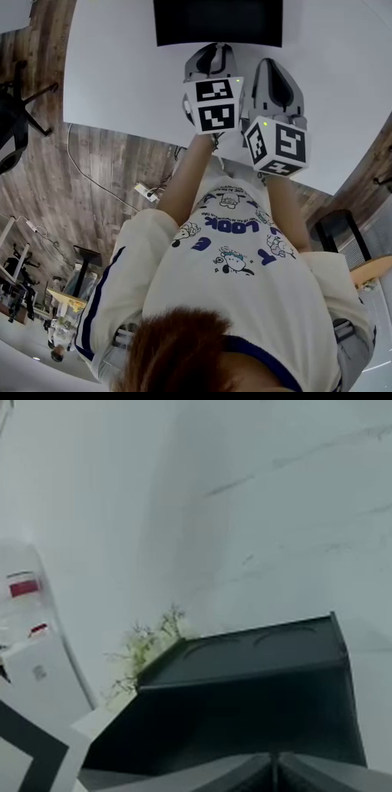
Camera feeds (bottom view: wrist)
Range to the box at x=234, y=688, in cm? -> It's roughly 23.9 cm from the lens.
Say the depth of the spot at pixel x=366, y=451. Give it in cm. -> Its depth is about 25.9 cm.
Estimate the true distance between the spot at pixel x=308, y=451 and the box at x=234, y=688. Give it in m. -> 0.315 m or so.
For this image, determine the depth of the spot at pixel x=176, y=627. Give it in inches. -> Roughly 16.6 in.
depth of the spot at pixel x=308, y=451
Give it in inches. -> Depth: 12.3 in.
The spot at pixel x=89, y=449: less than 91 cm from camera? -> yep
